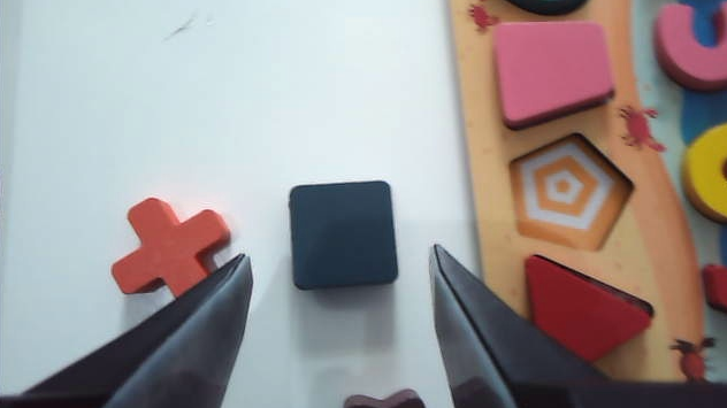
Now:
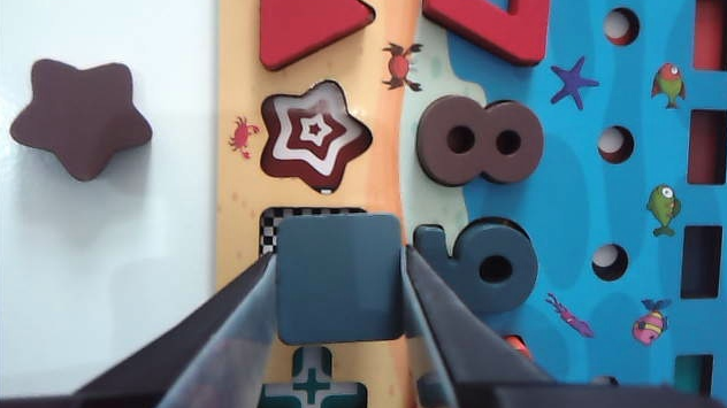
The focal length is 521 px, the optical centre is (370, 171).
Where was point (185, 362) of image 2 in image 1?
on the gripper
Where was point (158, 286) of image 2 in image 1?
out of view
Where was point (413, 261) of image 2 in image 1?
on the gripper
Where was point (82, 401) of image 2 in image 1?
on the gripper
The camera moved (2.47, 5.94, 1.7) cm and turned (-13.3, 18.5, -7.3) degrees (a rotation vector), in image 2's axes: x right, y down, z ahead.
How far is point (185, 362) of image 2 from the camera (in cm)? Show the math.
Same point in image 1: it moves with the camera, so can't triangulate
Depth: about 6.9 cm
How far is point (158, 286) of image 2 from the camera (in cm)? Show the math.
Same point in image 1: out of view, so can't triangulate
Depth: about 16.5 cm
